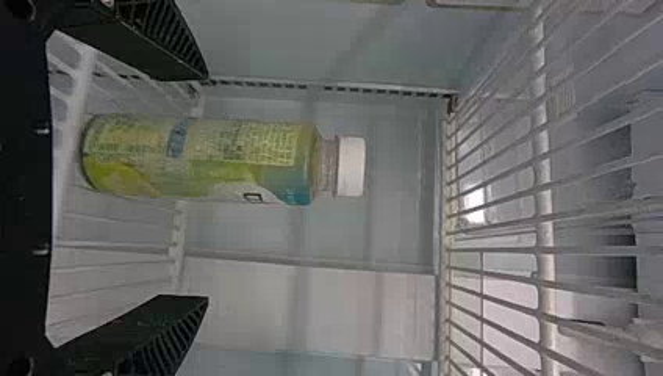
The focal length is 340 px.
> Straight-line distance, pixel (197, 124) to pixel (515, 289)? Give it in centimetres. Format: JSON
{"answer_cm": 33.3}
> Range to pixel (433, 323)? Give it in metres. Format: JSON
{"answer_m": 0.337}
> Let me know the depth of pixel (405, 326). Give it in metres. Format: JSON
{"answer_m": 0.338}
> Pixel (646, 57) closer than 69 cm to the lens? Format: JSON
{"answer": true}
